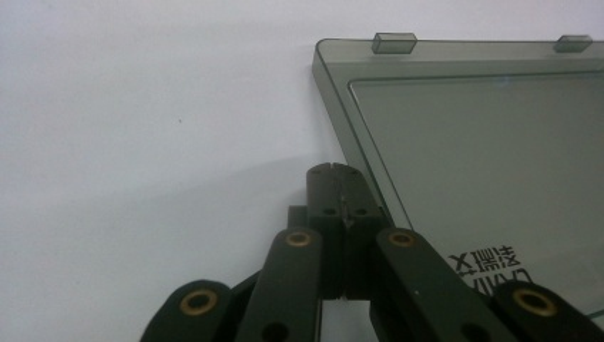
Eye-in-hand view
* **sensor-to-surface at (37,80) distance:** 4.2 in.
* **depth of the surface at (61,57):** 4.4 in.
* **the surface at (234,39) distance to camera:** 5.3 in.
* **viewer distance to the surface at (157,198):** 3.9 in.
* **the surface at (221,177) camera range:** 4.2 in.
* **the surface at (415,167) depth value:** 4.3 in.
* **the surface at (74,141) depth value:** 4.0 in.
